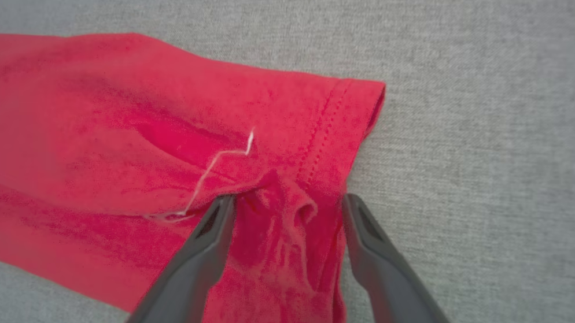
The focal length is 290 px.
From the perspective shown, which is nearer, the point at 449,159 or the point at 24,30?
the point at 449,159

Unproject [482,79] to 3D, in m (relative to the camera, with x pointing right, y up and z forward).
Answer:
(0.077, 0.033, 0.116)

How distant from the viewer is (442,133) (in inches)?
4.51

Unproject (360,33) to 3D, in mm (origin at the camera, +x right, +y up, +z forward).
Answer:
(33, 58, 132)

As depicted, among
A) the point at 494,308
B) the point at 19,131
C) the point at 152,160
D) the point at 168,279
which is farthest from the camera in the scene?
the point at 19,131

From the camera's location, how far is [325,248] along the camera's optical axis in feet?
0.35

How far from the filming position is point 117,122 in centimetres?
13.4

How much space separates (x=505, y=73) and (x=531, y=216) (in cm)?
5.6

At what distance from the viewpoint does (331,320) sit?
0.10 metres

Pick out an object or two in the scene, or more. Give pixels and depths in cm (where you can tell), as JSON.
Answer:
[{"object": "loose thread", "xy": [250, 143]}, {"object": "hem", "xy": [338, 117], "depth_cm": 10.7}]

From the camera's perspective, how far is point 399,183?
114mm

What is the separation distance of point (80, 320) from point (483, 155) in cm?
20.7

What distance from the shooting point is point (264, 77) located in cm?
11.9

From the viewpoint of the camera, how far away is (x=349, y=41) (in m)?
0.13

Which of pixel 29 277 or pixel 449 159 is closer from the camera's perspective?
pixel 449 159

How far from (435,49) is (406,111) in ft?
0.10

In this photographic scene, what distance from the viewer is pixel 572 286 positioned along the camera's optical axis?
0.09 m

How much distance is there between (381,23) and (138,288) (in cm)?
16.3
